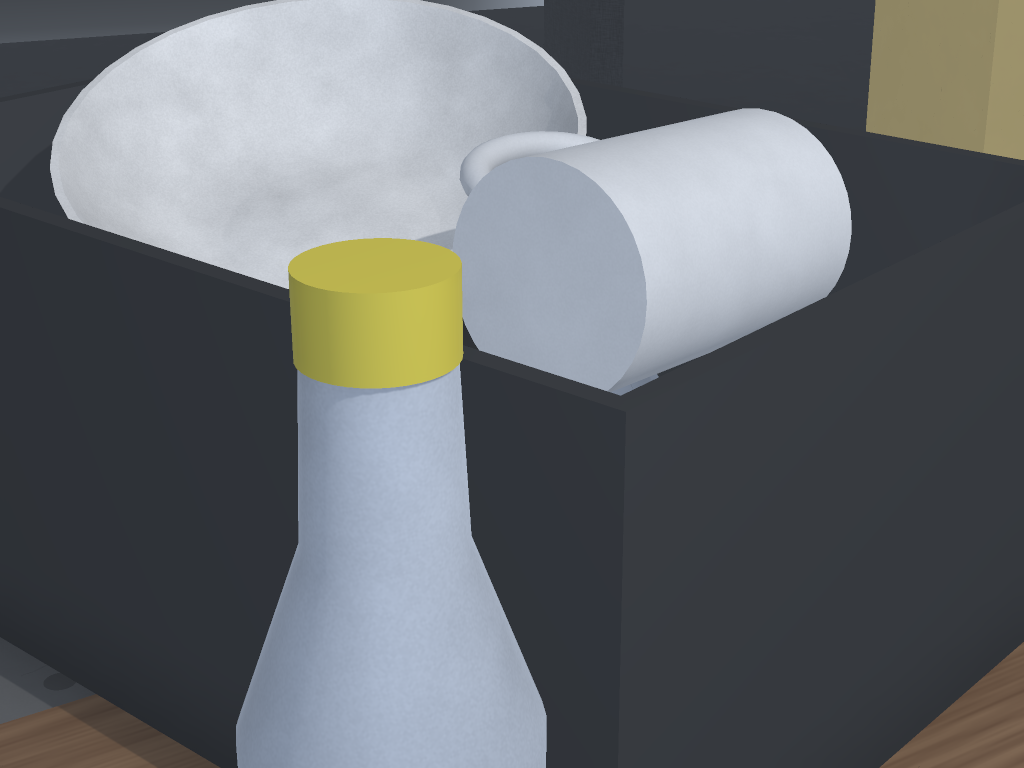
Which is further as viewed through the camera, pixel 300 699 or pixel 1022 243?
pixel 1022 243

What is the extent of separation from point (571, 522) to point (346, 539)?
0.120 m

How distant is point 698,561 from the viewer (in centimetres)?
43.3

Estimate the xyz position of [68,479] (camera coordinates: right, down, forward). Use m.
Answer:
(-0.145, 0.031, 0.565)

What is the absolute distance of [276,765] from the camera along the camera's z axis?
0.313 m

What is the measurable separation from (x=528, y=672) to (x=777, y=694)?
17.2 centimetres

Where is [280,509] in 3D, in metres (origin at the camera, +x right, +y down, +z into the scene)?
(-0.066, 0.036, 0.491)

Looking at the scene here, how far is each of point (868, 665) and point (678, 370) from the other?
6.26 inches

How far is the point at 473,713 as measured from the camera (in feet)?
1.020

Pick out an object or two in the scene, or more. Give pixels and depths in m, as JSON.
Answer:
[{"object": "mug", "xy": [645, 242], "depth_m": 0.478}]

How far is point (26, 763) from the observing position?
0.557 meters

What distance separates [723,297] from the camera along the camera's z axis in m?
0.508

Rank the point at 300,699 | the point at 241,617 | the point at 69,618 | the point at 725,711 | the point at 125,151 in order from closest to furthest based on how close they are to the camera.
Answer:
the point at 300,699, the point at 725,711, the point at 241,617, the point at 69,618, the point at 125,151

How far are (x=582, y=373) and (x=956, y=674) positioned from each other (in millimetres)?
185

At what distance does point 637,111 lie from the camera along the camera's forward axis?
0.686 metres

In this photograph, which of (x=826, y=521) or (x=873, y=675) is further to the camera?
(x=873, y=675)

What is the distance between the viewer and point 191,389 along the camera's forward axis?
0.503m

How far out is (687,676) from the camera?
44.4 centimetres
